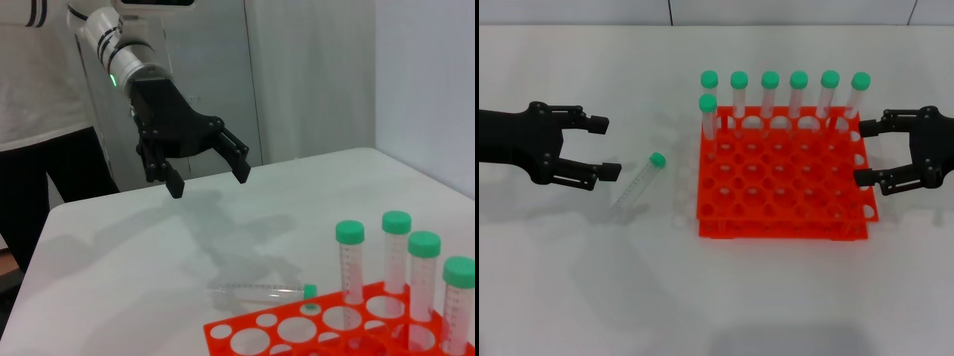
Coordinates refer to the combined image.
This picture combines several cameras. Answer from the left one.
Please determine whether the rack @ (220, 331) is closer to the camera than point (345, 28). Yes.
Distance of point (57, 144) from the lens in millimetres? 1216 mm.
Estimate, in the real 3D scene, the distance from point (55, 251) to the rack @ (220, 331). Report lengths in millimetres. 390 mm.
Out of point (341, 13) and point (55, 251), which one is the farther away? Point (341, 13).
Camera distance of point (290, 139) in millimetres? 1544 mm.
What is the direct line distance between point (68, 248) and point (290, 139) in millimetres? 997 mm.
